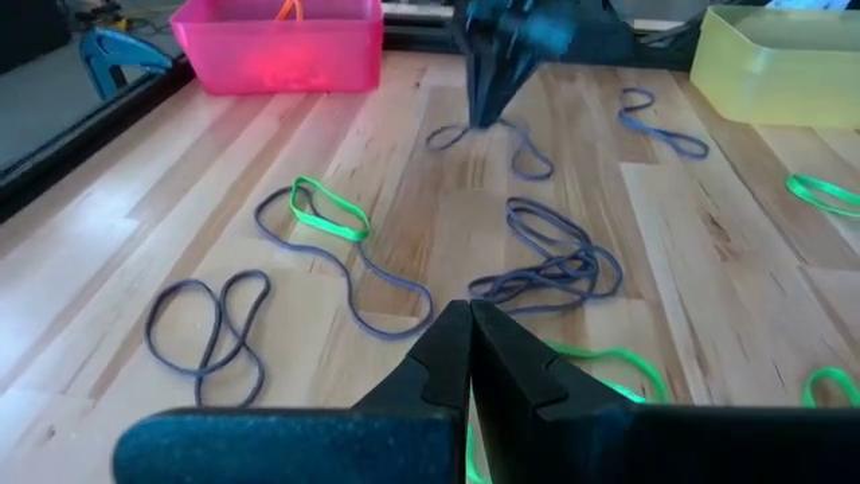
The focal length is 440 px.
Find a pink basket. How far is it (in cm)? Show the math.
Location: (255, 54)
Endpoints: (182, 47), (380, 47)
Apparent size = 380 - 182 = 198 px
True size ≈ 17.2 cm
Distance from the camera = focal length × true size / apparent size = 440 × 17.2 / 198 = 38.2 cm
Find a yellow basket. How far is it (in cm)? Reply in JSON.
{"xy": [774, 73], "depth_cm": 35.4}
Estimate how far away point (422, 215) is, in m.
0.289
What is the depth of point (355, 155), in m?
0.342
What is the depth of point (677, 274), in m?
0.255
